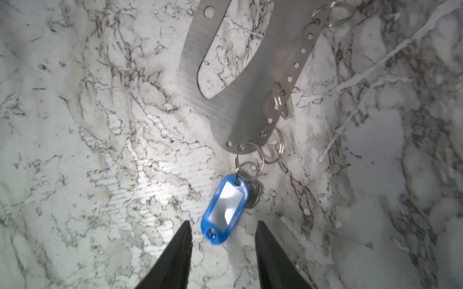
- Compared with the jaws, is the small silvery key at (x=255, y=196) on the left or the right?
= right
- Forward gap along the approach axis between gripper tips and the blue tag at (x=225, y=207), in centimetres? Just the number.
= 1.9
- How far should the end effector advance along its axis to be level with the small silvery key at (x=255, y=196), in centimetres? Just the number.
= 2.5
